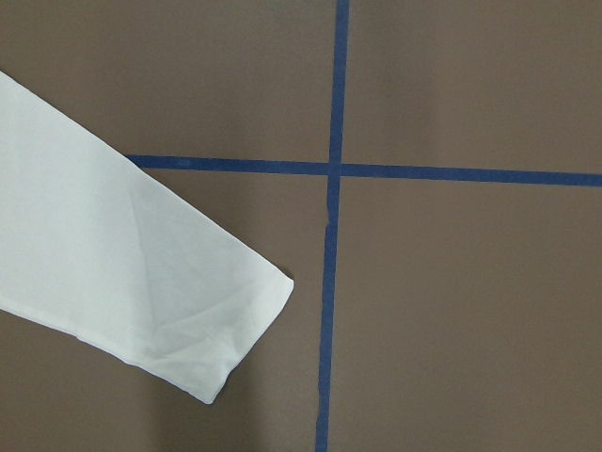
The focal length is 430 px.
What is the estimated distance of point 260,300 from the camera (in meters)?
0.351

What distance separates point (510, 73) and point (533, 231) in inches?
4.96

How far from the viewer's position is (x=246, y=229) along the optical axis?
1.149 ft

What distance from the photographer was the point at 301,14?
0.341 m

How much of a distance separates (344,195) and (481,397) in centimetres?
20.1

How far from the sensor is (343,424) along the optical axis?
0.358m

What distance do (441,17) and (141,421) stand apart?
0.405m

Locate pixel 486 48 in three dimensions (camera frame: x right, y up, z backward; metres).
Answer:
(0.145, 0.138, -0.341)

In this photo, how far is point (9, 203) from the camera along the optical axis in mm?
350

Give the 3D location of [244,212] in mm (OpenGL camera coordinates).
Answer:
(-47, 10, -349)

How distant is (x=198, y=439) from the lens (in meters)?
0.360

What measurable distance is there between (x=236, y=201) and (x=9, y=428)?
268 mm

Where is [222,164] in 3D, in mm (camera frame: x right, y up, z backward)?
(-64, 48, -347)

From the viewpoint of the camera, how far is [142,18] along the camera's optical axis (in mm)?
342

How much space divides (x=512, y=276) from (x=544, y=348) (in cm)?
6.6

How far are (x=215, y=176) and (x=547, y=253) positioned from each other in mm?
274

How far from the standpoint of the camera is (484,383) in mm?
356

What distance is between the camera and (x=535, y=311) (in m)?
0.353
